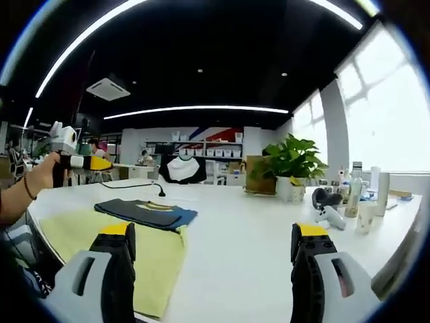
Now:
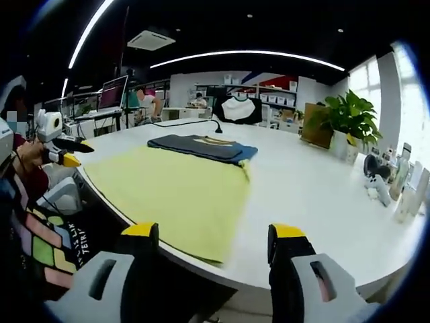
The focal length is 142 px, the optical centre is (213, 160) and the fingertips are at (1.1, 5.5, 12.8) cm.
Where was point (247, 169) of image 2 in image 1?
[184, 236]
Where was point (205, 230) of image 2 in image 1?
[144, 291]
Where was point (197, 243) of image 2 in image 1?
[139, 301]
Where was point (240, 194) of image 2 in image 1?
[175, 259]
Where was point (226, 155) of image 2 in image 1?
[164, 222]
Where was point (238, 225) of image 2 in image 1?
[173, 287]
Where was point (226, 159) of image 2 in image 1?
[165, 226]
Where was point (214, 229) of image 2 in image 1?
[152, 291]
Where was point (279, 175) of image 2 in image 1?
[217, 236]
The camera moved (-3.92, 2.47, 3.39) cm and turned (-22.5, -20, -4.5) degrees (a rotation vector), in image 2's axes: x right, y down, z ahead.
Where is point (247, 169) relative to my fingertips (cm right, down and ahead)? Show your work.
Same point in image 1: (184, 236)
Lens distortion: too large to triangulate
Estimated depth ≈ 29.3 cm
Right of the camera ≈ 7.2 cm
Down from the camera ≈ 1.9 cm
From the fingertips = (right, down, depth) - fingertips = (7.2, 1.9, 29.3) - (1.1, 5.5, 12.8) = (6.1, -3.6, 16.5) cm
Between the fingers? no
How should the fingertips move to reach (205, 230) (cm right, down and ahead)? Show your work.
Same point in image 1: (144, 291)
Lens distortion: too large to triangulate
Estimated depth ≈ 15.2 cm
Right of the camera ≈ -0.9 cm
Down from the camera ≈ 8.1 cm
From the fingertips = (right, down, depth) - fingertips = (-0.9, 8.1, 15.2) - (1.1, 5.5, 12.8) = (-2.0, 2.6, 2.4) cm
Between the fingers? no
